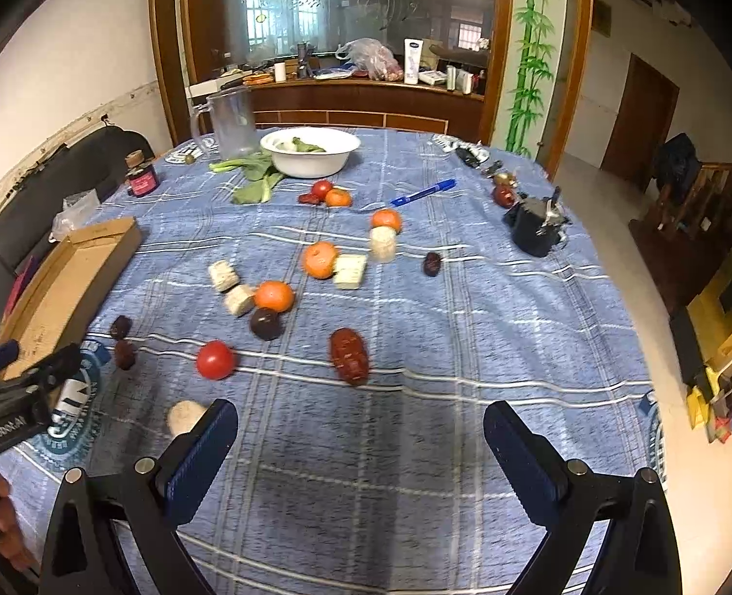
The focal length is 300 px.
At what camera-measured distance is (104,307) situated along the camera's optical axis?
0.821ft

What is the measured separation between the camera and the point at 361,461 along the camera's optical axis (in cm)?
17.2

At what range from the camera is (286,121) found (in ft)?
3.039

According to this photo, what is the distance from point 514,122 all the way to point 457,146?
22.00 inches

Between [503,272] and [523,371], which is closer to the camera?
[523,371]

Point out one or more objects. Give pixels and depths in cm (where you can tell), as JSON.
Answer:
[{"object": "tomato", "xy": [215, 360], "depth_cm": 19.5}, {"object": "blue pen", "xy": [423, 192], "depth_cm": 39.7}, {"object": "red jar", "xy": [142, 180], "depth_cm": 41.2}, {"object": "dark plum", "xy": [266, 323], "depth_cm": 22.2}, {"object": "white bowl", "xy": [312, 151]}, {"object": "black cup", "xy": [535, 226], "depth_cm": 29.2}]

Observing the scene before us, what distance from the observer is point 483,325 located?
0.245 m

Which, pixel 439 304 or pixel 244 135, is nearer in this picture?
pixel 439 304

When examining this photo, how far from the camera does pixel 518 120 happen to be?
0.829m

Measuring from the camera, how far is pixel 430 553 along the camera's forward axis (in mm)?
128

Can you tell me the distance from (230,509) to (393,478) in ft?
0.362

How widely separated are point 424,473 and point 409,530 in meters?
0.041

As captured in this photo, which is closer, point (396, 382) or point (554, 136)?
point (396, 382)

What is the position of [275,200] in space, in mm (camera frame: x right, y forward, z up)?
(-123, 382, 135)

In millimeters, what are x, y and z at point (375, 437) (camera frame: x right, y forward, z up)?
(7, 183, -93)

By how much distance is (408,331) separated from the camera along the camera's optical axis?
0.795 feet

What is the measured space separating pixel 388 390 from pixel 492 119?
36.46 inches

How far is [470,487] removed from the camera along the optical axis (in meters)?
0.158
